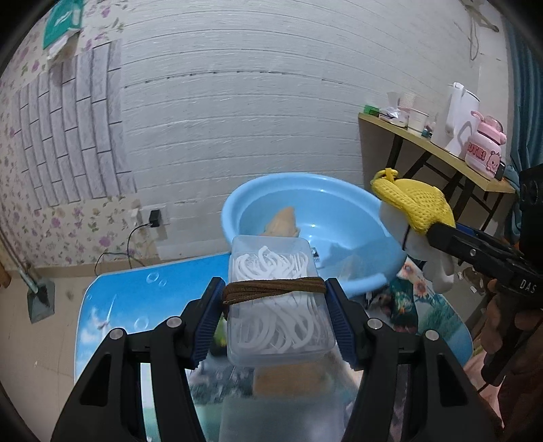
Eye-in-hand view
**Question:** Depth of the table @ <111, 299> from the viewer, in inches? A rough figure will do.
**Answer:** about 9 inches

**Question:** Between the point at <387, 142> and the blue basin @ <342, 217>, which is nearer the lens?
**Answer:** the blue basin @ <342, 217>

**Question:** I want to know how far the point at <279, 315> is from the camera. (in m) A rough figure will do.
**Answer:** about 0.10 metres

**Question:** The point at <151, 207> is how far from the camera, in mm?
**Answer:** about 724 millimetres

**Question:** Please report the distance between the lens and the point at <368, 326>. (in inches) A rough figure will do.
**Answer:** about 3 inches

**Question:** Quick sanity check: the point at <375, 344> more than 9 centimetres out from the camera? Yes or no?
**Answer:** no

